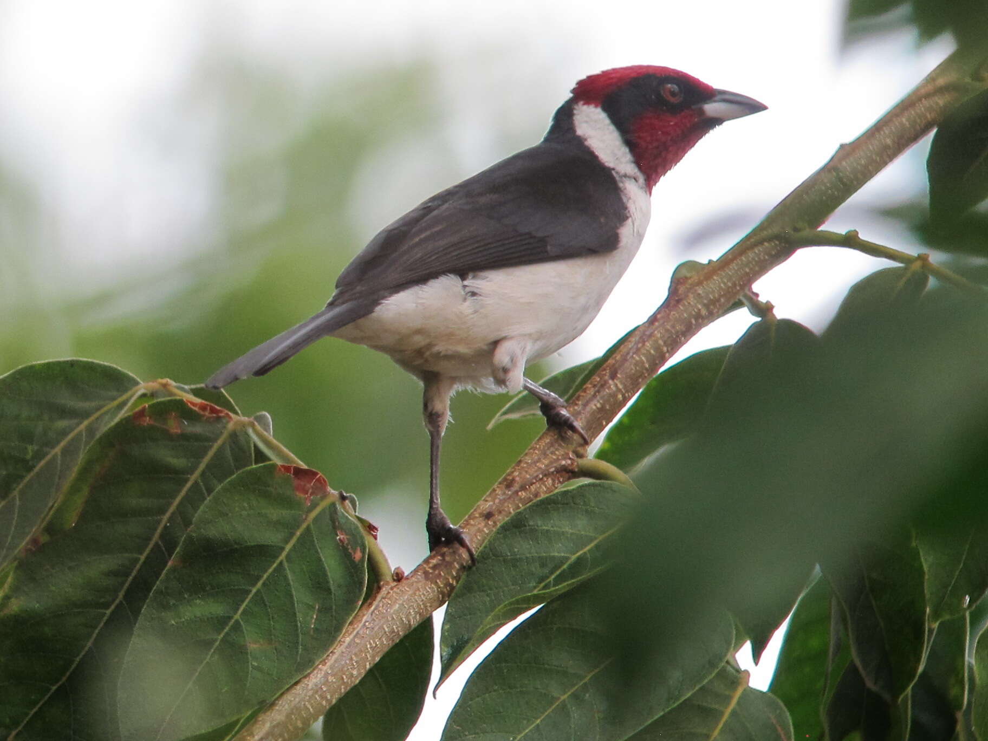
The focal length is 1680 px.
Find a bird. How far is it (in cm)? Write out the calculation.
Position in the image: (514, 255)
Edges: (206, 385), (707, 85)
Size in the image = sqrt((707 - 206)^2 + (385 - 85)^2) = 584 px
Actual size ≈ 15.2 cm
Depth = focal length * actual size / size in the image = 1680 * 15.2 / 584 = 43.7 cm
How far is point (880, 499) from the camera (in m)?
0.185
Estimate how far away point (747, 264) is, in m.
0.322
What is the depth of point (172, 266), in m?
0.568
